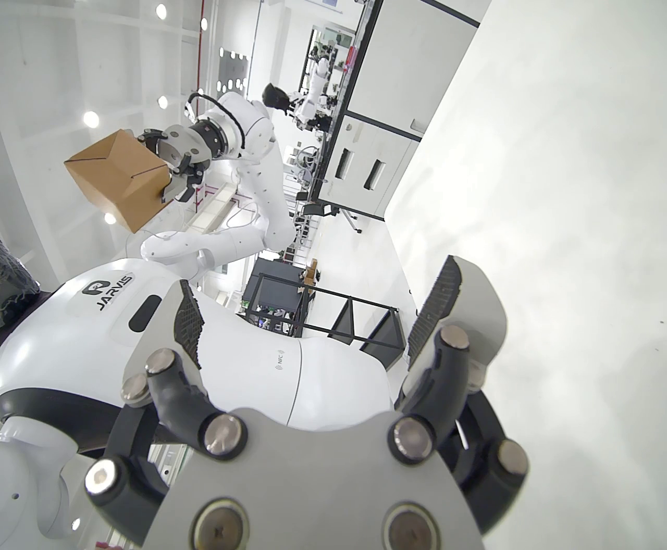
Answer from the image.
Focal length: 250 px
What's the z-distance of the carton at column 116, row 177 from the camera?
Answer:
28.8 centimeters
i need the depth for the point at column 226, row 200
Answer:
663.2 centimeters
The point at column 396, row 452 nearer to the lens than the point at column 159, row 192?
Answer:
Yes
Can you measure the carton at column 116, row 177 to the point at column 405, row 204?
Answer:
62.0 centimeters
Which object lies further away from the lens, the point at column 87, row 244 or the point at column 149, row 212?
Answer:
The point at column 87, row 244
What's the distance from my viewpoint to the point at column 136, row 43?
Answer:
421.2 centimeters
